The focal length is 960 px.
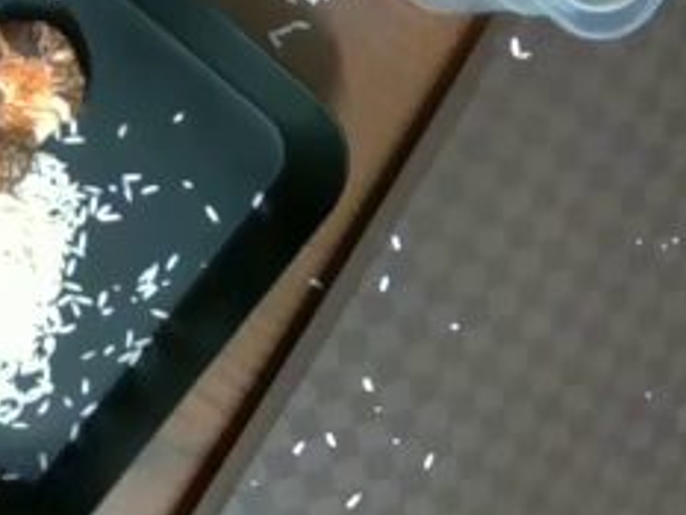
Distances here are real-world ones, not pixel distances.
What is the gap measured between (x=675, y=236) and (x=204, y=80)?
0.204m

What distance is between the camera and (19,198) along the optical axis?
0.313m

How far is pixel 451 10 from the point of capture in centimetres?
34.4

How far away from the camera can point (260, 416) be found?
14.08 inches

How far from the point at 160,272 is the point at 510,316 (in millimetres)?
140

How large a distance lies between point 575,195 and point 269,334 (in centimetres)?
13.2

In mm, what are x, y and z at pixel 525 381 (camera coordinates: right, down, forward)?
(71, 49, 394)

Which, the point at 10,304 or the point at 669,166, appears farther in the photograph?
the point at 669,166

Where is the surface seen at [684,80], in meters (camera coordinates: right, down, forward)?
(0.133, -0.070, 0.395)

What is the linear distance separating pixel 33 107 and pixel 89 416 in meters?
0.112

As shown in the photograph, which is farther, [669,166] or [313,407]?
[669,166]

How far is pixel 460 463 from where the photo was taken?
0.390 m

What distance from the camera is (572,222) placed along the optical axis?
1.273 feet

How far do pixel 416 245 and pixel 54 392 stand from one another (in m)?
0.144

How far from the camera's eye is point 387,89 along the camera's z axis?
356mm

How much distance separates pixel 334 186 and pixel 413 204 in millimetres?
55

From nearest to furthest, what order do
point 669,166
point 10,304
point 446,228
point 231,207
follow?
point 10,304 < point 231,207 < point 446,228 < point 669,166

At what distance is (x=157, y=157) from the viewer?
12.94 inches

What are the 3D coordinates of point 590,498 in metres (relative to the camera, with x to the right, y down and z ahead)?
(0.101, 0.101, 0.413)

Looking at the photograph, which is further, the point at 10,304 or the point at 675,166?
the point at 675,166

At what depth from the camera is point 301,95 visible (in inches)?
12.35

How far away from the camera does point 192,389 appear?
1.143ft

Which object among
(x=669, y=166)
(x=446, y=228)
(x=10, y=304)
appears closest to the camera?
(x=10, y=304)
